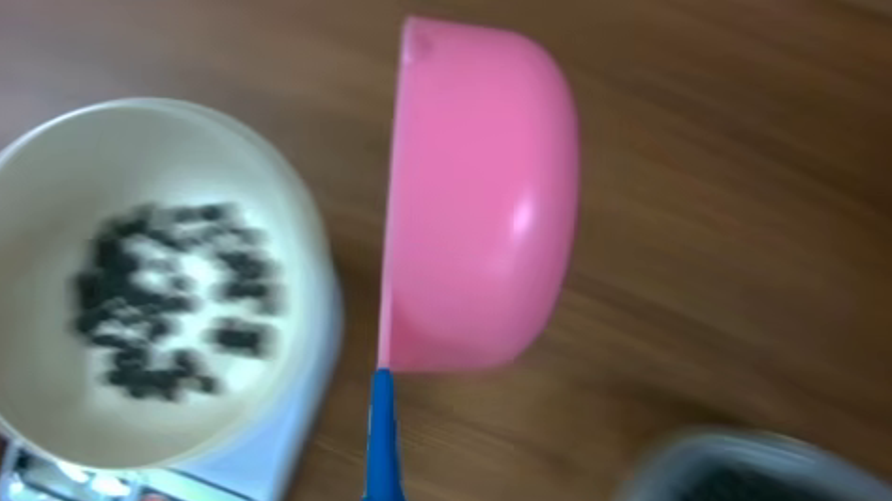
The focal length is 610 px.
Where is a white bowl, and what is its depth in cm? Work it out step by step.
Pixel: (132, 151)
Edge pixels: (132, 100), (132, 468)
Span in the image = 468 - 100 = 368 px
Actual span ≈ 16.6 cm
Depth = focal length · actual span / span in the image = 610 · 16.6 / 368 = 27.5 cm
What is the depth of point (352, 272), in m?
0.37
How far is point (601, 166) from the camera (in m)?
0.38
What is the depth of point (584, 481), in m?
0.36
